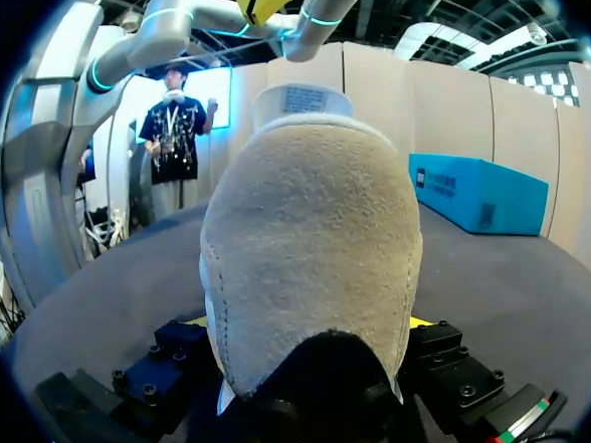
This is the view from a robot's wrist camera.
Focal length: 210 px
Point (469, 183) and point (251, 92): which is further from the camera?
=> Point (251, 92)
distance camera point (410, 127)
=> 1.49 m
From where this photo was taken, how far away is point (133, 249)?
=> 0.26 m
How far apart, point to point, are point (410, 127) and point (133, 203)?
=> 3.33 m
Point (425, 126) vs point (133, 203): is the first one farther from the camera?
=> No
